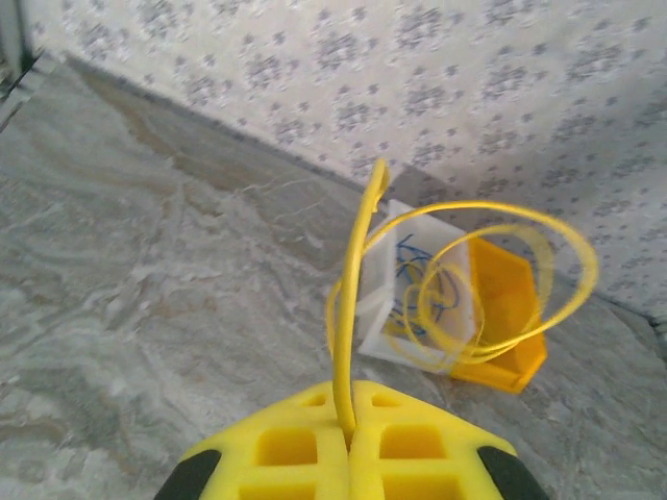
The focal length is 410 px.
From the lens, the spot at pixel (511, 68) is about 43.1 cm away.
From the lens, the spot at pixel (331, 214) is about 54.9 cm away.
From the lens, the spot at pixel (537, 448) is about 54.2 cm away.
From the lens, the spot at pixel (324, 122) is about 51.3 cm away.
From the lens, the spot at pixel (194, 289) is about 41.4 cm away.
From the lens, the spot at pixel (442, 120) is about 49.7 cm away.
